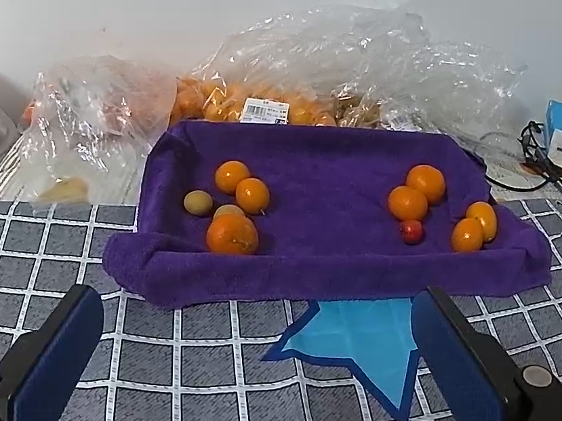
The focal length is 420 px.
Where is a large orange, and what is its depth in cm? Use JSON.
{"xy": [232, 235], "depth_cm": 31.9}
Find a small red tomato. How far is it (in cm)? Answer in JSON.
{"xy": [409, 229], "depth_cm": 35.6}
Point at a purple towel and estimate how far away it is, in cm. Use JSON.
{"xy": [330, 235], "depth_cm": 37.0}
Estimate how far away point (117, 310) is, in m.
0.29
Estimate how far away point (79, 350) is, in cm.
8.9
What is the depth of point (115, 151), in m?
0.43
